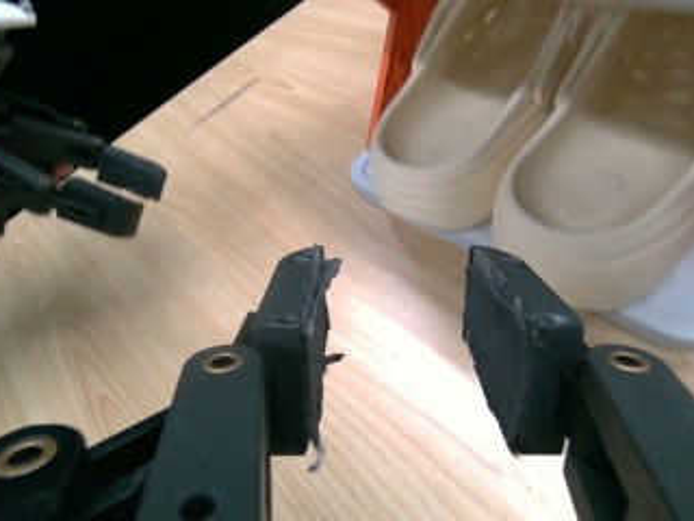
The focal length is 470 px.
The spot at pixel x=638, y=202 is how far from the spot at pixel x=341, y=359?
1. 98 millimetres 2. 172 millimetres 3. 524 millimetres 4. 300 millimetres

2

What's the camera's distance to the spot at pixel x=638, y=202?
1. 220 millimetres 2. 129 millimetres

1

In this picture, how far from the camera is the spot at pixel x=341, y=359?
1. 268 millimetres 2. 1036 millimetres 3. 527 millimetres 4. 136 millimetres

1

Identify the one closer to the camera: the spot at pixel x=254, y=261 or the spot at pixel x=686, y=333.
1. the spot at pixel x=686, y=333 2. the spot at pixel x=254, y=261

1

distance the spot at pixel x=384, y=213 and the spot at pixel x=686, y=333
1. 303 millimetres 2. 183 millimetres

2

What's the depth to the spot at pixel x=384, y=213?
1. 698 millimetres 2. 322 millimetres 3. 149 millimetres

2

